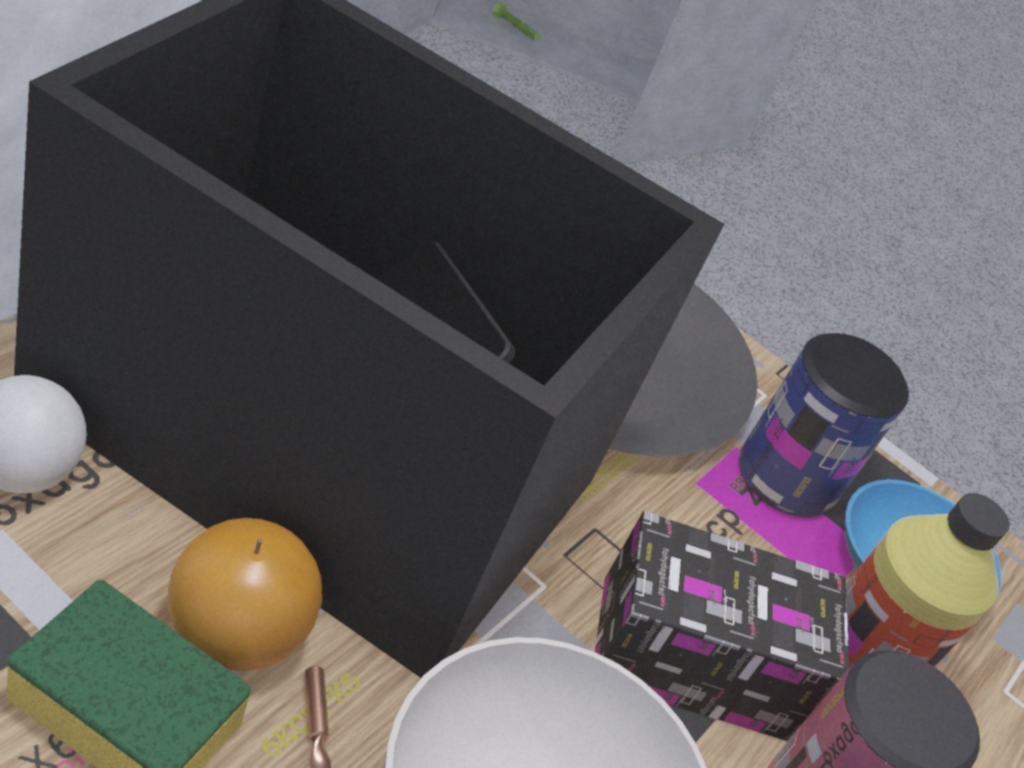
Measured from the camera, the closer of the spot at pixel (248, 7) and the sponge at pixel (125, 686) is the sponge at pixel (125, 686).
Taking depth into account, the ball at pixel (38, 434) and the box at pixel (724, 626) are 0.379 m apart.
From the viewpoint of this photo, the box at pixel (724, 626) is 0.729 m away.
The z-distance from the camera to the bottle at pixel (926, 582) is 0.737 m.
